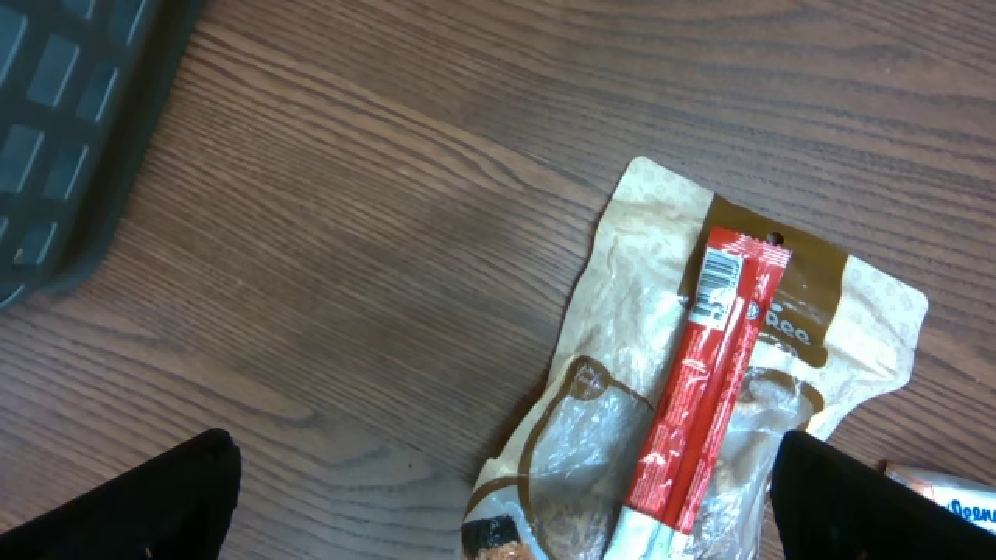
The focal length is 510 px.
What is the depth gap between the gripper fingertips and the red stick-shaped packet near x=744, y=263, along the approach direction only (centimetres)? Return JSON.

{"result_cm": 12.3}

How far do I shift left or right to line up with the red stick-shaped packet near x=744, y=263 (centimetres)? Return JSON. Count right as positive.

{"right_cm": 10.3}

